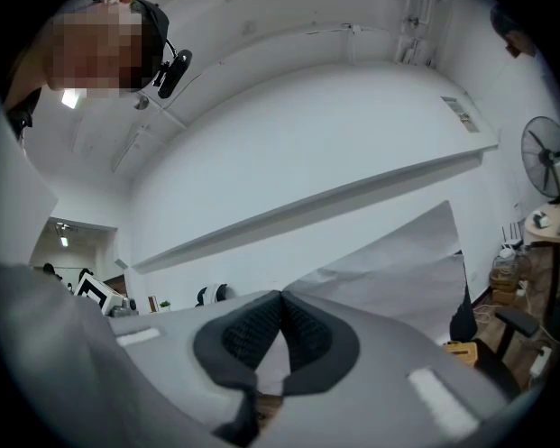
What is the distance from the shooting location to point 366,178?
83.6 cm

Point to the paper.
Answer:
[402, 265]

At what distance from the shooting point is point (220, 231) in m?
1.110

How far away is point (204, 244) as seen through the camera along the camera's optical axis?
1285 mm

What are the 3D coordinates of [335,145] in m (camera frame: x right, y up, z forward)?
(0.429, 0.604, 0.915)

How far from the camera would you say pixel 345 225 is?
0.964 m

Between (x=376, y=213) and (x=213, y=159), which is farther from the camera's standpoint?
(x=213, y=159)

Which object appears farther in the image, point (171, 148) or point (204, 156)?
point (171, 148)

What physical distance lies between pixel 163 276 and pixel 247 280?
52.51 inches

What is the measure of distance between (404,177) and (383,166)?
318mm

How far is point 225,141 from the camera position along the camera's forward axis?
1230 mm

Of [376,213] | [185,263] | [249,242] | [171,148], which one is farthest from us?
[171,148]

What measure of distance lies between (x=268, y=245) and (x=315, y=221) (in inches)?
16.71

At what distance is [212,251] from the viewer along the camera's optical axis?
1246mm

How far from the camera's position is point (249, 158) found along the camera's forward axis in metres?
1.101

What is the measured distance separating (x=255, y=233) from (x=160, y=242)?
1.216 meters

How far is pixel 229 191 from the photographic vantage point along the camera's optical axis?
1.092m

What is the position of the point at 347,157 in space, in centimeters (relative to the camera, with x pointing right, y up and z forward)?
(49.5, 49.0, 87.8)
